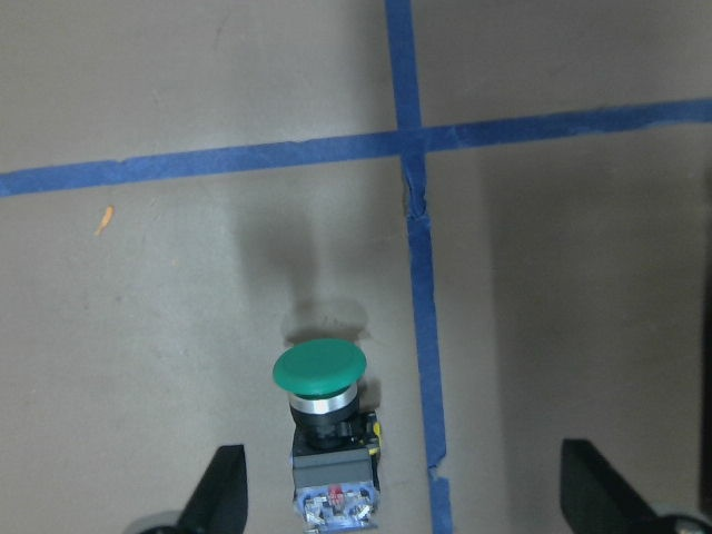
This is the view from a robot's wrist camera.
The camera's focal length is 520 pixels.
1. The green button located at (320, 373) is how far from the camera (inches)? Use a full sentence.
Seen from the camera, the green button located at (320, 373) lies at a depth of 8.0 inches.
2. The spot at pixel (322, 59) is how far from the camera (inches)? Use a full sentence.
Seen from the camera, the spot at pixel (322, 59) lies at a depth of 8.0 inches.
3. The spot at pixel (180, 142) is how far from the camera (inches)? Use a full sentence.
Seen from the camera, the spot at pixel (180, 142) lies at a depth of 8.2 inches.
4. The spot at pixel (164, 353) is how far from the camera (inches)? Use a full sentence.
Seen from the camera, the spot at pixel (164, 353) lies at a depth of 9.1 inches.
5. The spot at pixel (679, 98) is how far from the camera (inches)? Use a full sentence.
Seen from the camera, the spot at pixel (679, 98) lies at a depth of 8.2 inches.
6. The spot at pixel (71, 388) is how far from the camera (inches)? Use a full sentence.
Seen from the camera, the spot at pixel (71, 388) lies at a depth of 9.2 inches.
